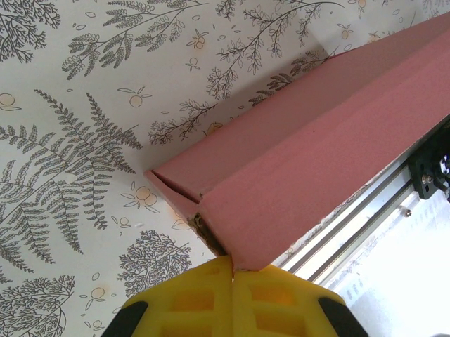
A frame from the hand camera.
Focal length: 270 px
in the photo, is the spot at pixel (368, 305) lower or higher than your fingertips lower
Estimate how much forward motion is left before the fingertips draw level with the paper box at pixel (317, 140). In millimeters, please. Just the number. 27
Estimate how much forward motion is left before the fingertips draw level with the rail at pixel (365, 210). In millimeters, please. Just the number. 201
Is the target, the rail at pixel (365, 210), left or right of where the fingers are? right
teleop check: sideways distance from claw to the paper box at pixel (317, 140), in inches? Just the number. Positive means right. 1.2
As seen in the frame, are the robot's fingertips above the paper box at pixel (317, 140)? no
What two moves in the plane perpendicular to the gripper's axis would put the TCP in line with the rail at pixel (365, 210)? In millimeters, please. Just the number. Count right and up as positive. (161, -115)
